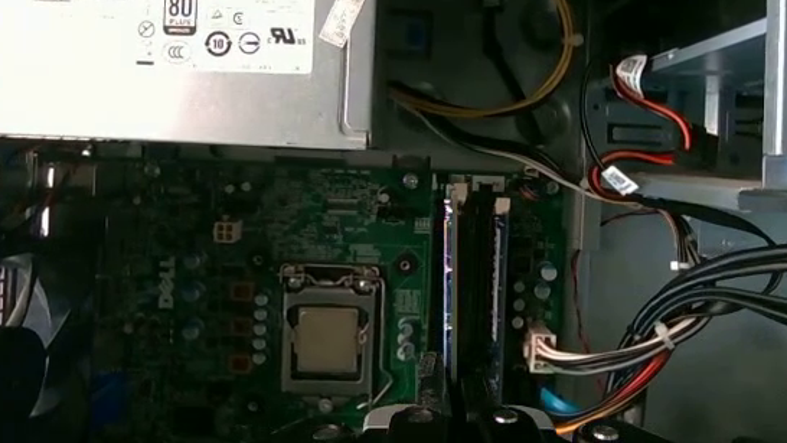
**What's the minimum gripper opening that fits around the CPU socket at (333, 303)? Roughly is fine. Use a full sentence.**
For the CPU socket at (333, 303), the width is 2 in.

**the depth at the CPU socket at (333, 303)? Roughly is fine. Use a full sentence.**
Measured from the camera, the CPU socket at (333, 303) is 11 in away.

